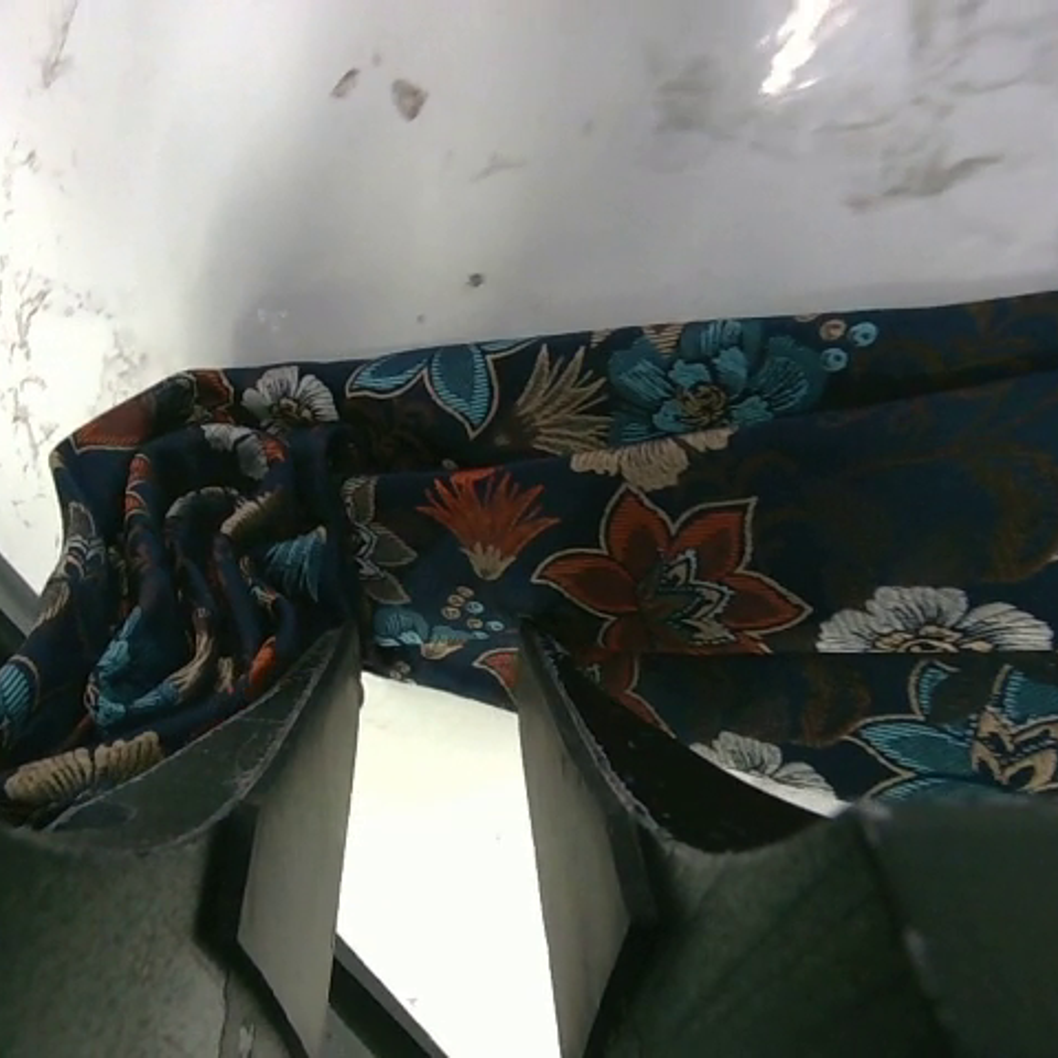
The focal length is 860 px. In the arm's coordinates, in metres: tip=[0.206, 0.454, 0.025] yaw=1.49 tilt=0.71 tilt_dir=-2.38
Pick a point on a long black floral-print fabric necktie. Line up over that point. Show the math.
Long black floral-print fabric necktie: pixel (845, 545)
Going straight down, the gripper lands at: (436, 651)
Gap right in the picture ≈ 0.059 m
Gap up in the picture ≈ 0.035 m
Picture right, in the arm's axes = (cos(yaw), sin(yaw)) = (cos(1.49), sin(1.49)) = (0.081, 0.997)
Picture up, in the arm's axes = (-sin(yaw), cos(yaw)) = (-0.997, 0.081)
Move = gap right · picture right + gap up · picture up = 0.059 · (0.081, 0.997) + 0.035 · (-0.997, 0.081) = (-0.030, 0.062) m
Goal = tip + move = (0.206, 0.454) + (-0.030, 0.062) = (0.176, 0.516) m
Length of the move = √((-0.030)² + 0.062²) = 0.069 m
Already lined up (within 0.02 m)? 0.069 ≥ 0.02, so no
